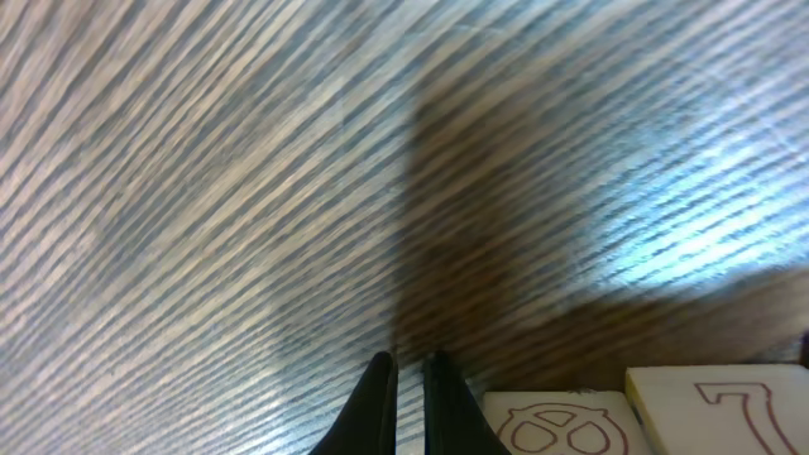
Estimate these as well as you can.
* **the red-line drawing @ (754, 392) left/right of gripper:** Right
